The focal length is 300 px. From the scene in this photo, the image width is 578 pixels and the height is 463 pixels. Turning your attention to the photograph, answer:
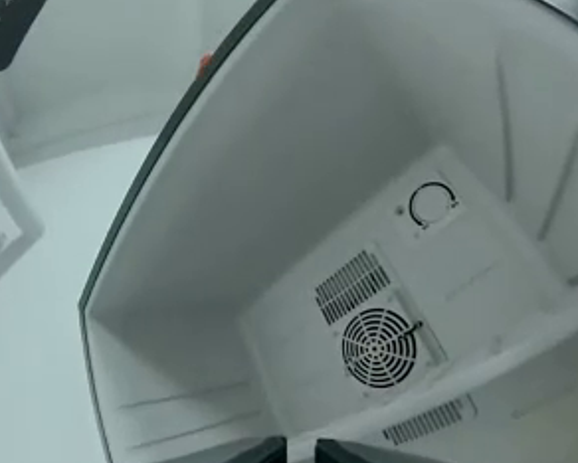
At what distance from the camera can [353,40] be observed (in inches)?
6.79

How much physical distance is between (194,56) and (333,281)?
2.121 metres

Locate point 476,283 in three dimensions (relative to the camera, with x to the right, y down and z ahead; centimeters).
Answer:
(16.2, 4.0, 22.9)

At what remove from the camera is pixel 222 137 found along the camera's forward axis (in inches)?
7.68

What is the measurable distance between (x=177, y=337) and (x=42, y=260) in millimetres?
973

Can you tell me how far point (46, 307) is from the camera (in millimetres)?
795

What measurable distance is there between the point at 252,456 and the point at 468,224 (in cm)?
25.3

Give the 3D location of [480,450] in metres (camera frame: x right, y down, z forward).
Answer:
(0.167, 0.182, 0.184)

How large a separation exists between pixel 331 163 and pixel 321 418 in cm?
26.8

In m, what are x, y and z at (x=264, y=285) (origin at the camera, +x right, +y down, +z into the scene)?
(-0.031, 0.067, 0.368)

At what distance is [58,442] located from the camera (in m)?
0.540

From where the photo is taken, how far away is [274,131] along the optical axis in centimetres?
20.7

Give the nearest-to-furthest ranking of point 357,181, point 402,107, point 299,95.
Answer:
point 299,95, point 402,107, point 357,181

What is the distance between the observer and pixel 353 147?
0.248m

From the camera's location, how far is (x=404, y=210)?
0.286m

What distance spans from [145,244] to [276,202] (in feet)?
0.378

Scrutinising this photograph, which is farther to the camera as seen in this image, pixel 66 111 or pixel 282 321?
pixel 66 111

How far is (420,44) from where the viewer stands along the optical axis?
14.2 cm

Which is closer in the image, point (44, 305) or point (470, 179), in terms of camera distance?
point (470, 179)

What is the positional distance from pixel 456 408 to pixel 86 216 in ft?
4.267

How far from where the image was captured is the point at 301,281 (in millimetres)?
347

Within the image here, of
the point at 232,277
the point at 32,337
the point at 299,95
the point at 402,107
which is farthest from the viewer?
the point at 32,337
